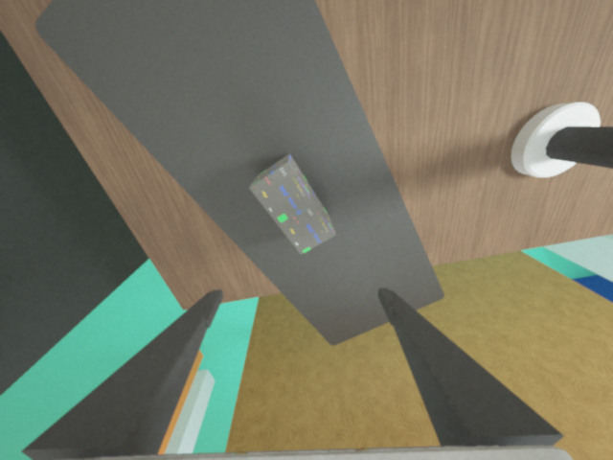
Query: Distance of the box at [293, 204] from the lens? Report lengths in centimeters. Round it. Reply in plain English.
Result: In camera coordinates, the box at [293, 204] has a depth of 25 centimeters.
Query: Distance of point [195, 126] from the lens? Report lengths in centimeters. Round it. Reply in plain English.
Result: In camera coordinates, point [195, 126] has a depth of 26 centimeters.
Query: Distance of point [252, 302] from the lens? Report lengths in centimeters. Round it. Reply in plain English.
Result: In camera coordinates, point [252, 302] has a depth of 156 centimeters.
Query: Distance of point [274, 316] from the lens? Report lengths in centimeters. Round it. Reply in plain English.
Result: In camera coordinates, point [274, 316] has a depth of 77 centimeters.
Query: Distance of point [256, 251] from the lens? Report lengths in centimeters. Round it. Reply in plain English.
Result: In camera coordinates, point [256, 251] has a depth of 35 centimeters.
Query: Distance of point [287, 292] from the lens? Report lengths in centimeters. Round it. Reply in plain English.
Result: In camera coordinates, point [287, 292] has a depth of 39 centimeters.
